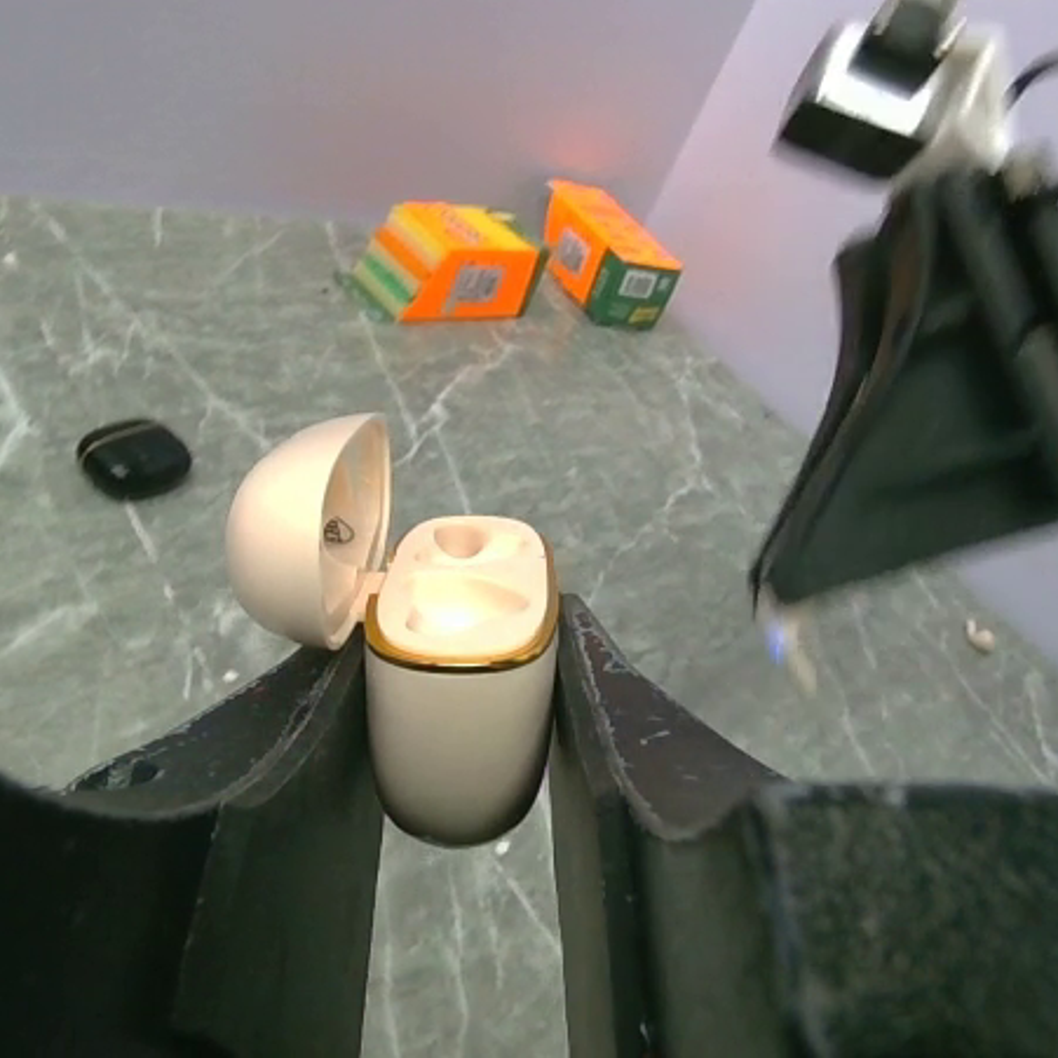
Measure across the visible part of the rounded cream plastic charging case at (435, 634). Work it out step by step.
True span ≈ 5.1 cm
Opposite edges: (296, 435), (538, 782)
Apparent span = √((538 − 296)² + (782 − 435)²) = 423 px
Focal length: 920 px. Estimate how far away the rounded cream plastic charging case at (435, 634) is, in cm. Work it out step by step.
Distance = focal length × true span / apparent span = 920 × 5.1 / 423 = 11.1 cm
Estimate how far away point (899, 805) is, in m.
0.033
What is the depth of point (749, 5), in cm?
87.7
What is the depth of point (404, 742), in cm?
10.5
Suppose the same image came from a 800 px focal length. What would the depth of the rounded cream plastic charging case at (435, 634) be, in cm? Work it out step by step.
Distance = focal length × true span / apparent span = 800 × 5.1 / 423 = 9.6 cm
